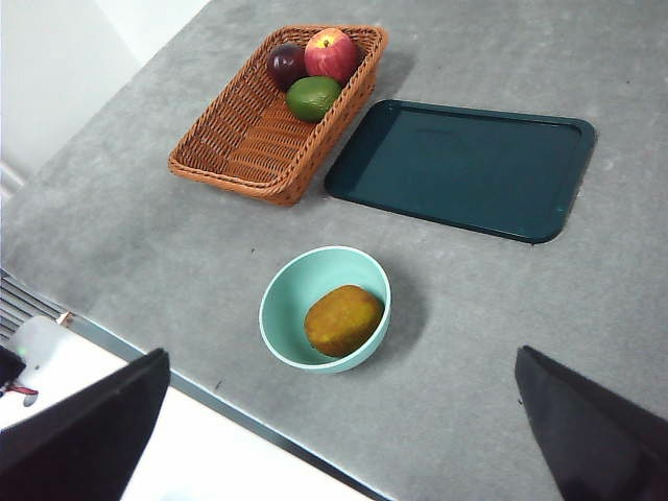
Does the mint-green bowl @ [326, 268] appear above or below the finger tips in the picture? above
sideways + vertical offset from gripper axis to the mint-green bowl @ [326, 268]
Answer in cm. left 1.6 cm and down 11.0 cm
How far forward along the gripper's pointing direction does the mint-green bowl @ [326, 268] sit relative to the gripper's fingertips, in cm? 31.4 cm
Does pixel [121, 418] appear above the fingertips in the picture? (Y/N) N
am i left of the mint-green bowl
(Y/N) N
